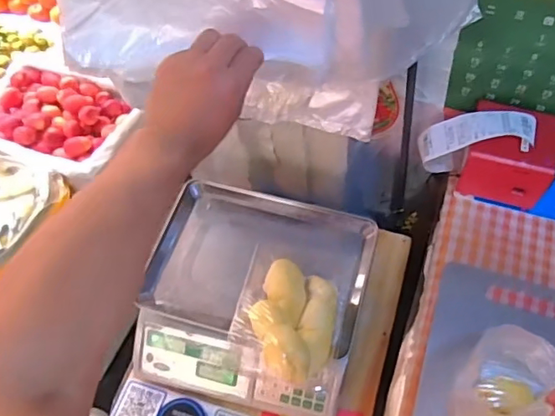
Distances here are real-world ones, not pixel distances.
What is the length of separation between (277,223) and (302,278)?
12.7 cm

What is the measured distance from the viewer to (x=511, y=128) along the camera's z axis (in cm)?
71.4

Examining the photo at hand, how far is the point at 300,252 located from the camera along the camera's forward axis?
0.85 metres

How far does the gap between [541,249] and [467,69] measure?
0.967 ft

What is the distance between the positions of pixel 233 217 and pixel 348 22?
466 millimetres

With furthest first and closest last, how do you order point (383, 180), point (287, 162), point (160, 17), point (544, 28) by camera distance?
point (383, 180)
point (287, 162)
point (544, 28)
point (160, 17)

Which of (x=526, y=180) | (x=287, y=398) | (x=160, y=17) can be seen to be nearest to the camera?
(x=160, y=17)

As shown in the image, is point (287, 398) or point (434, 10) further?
point (287, 398)

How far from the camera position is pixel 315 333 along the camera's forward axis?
72.9 cm

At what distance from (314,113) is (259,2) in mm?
217

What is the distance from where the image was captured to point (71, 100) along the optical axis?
1292mm

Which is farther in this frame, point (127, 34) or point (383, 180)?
point (383, 180)

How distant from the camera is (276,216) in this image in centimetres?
89.1

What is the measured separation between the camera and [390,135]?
3.210 feet

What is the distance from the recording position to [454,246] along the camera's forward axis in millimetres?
780

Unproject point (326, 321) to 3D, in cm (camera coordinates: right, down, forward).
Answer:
(7.0, 15.8, 74.0)

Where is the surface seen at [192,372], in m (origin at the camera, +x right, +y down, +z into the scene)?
(-0.128, 0.253, 0.849)

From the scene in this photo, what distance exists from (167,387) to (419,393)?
412 mm

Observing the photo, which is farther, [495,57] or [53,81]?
[53,81]

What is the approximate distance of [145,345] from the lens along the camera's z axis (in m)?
0.86

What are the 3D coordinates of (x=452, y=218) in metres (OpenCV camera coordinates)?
(0.275, 0.017, 0.803)

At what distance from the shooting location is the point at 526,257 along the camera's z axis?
759 mm

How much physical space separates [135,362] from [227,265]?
0.711 feet
